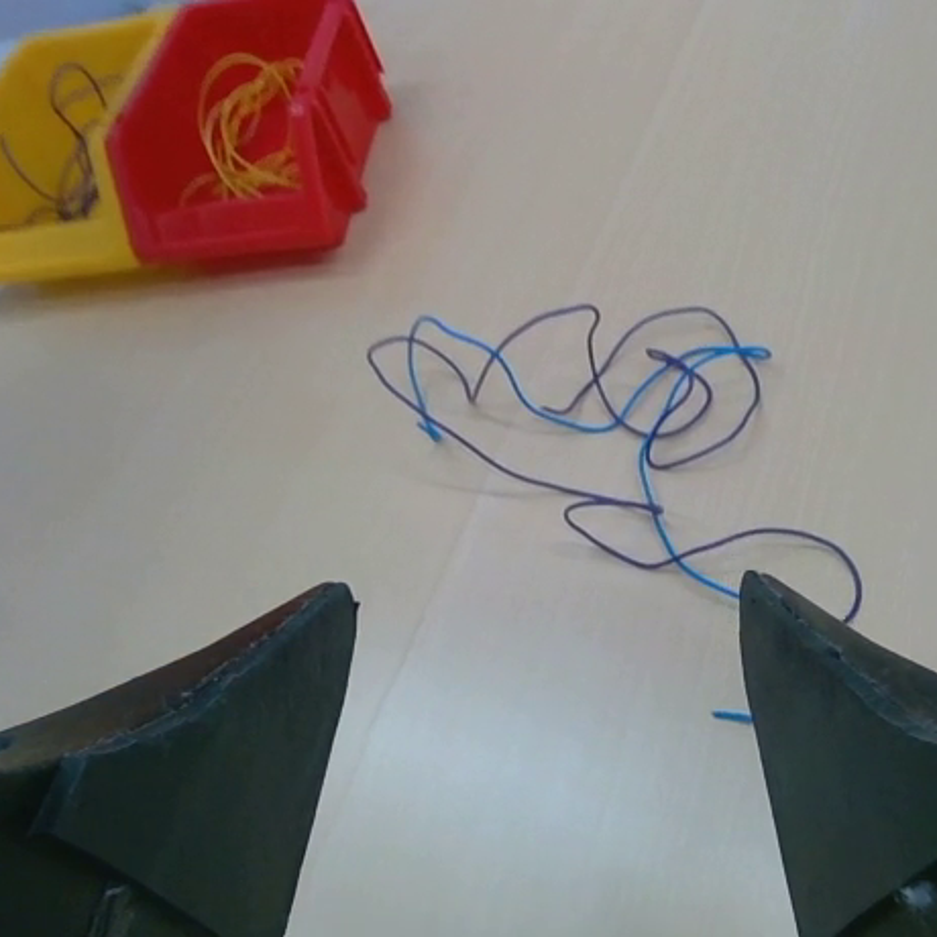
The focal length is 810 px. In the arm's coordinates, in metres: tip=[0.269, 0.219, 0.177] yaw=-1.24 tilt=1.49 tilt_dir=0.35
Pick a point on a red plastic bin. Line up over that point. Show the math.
Red plastic bin: at (339, 102)
Where the gripper would land: (669, 807)
Gap right in the picture ~ -0.152 m
Gap up in the picture ~ 0.382 m
Picture right, in the arm's axes = (cos(yaw), sin(yaw)) = (cos(-1.24), sin(-1.24)) = (0.325, -0.946)
Picture up, in the arm's axes = (-sin(yaw), cos(yaw)) = (0.946, 0.325)
Move = gap right * picture right + gap up * picture up = -0.152 * (0.325, -0.946) + 0.382 * (0.946, 0.325) = (0.312, 0.268) m
Target = tip + move = (0.269, 0.219) + (0.312, 0.268) = (0.581, 0.487) m
Distance to move = sqrt(0.312**2 + 0.268**2) = 0.411 m
Lined up before the move (within 0.02 m)? 0.411 >= 0.02, so no
